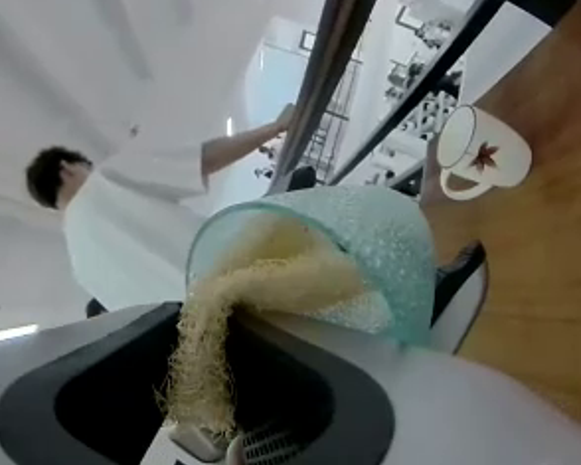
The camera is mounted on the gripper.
Query: depth of the pale loofah scrubber at 218,329
I need it in feet.
Result: 0.3
Query: How far is the mug at 479,155 from where the picture was taken in feet?
Result: 1.0
Query: For this image, determine the depth of point 82,111. I need it in feet.
Result: 9.4
Query: Can you tell me whether point 24,125 or point 107,86 is closer to the camera?
Result: point 24,125
Query: Checking: how far is point 80,145 from my camera right now in feet?
Result: 10.2
Query: Determine whether point 311,262 or point 155,212 is closer to the camera.
Result: point 311,262
Query: How far back from the lens is point 48,95 in feet?
Result: 7.6
